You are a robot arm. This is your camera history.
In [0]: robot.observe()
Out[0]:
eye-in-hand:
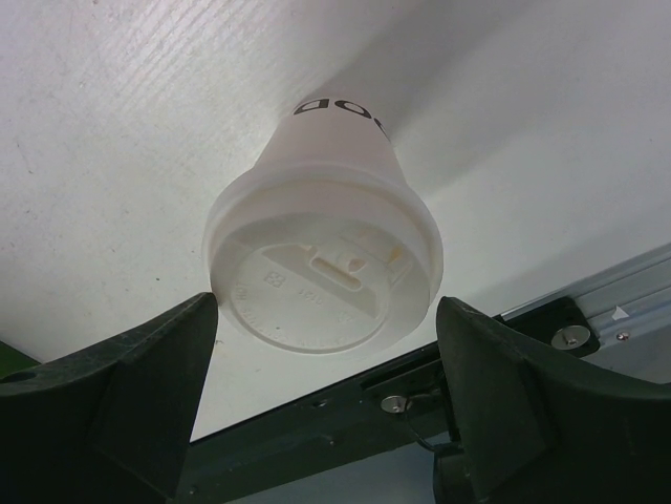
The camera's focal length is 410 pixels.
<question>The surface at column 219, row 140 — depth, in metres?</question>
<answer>0.237 meters.</answer>
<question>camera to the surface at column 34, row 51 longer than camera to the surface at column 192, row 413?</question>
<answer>Yep.</answer>
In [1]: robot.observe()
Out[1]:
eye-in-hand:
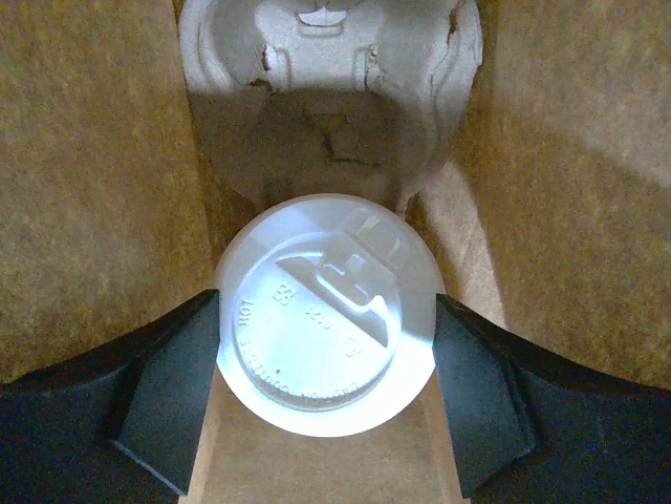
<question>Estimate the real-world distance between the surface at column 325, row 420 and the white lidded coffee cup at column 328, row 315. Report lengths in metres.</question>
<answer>0.036 meters.</answer>
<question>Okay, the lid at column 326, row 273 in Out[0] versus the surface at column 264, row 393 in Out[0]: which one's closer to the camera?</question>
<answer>The lid at column 326, row 273 in Out[0].</answer>
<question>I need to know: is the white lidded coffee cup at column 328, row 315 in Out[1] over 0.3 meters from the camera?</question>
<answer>Nope.</answer>
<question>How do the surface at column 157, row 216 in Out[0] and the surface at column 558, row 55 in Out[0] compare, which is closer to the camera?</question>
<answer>The surface at column 558, row 55 in Out[0].</answer>
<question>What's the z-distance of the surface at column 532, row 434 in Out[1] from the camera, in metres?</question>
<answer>0.075 meters.</answer>
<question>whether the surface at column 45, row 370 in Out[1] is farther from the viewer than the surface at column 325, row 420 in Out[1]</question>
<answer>Nope.</answer>
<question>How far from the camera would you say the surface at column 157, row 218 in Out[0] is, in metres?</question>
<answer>0.273 meters.</answer>
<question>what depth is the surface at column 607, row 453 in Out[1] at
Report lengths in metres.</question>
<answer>0.057 meters.</answer>
